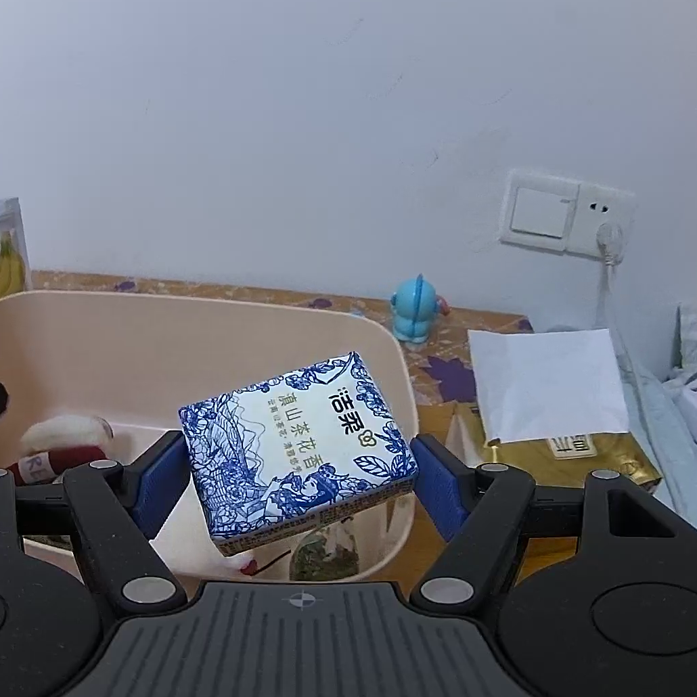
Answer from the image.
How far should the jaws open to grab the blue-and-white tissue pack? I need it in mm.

Around 54 mm.

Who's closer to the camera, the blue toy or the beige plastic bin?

The beige plastic bin.

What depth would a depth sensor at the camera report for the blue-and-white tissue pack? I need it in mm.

Around 126 mm.

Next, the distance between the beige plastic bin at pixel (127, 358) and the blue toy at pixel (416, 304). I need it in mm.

Around 281 mm.

